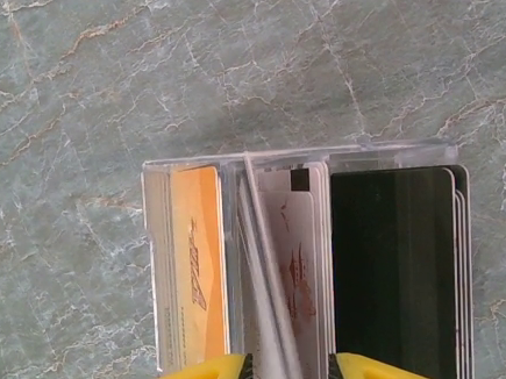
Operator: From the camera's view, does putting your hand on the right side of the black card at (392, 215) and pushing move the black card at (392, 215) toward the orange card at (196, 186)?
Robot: Yes
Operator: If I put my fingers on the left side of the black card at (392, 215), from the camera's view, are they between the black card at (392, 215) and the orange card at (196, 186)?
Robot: Yes
